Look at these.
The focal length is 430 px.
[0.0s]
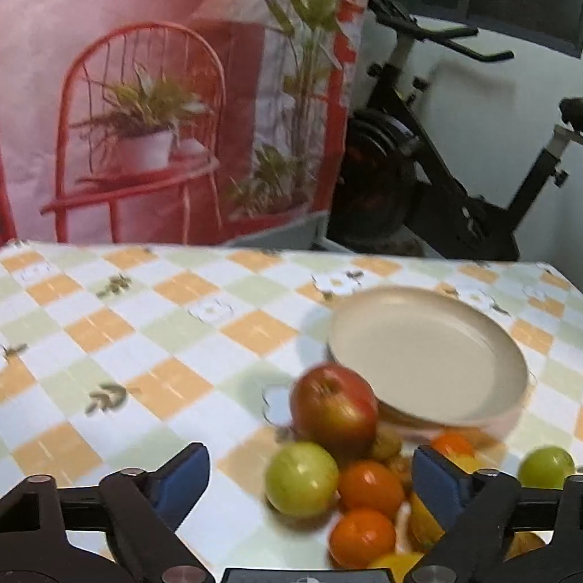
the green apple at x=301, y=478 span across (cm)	5
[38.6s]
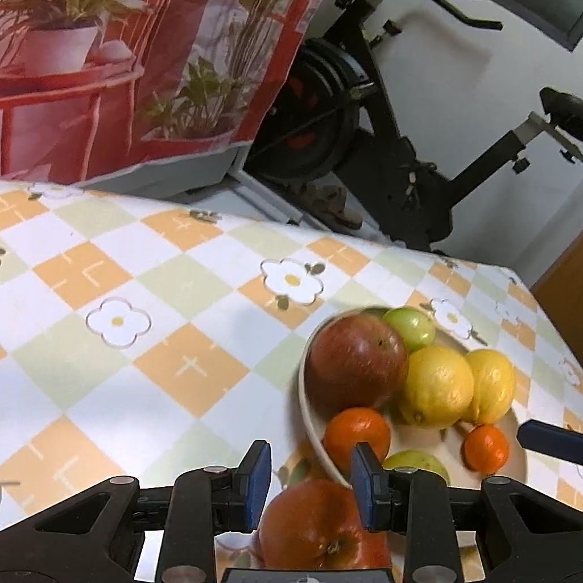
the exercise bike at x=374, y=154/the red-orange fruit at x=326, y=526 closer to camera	red-orange fruit
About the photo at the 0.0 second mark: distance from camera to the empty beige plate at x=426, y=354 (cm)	40
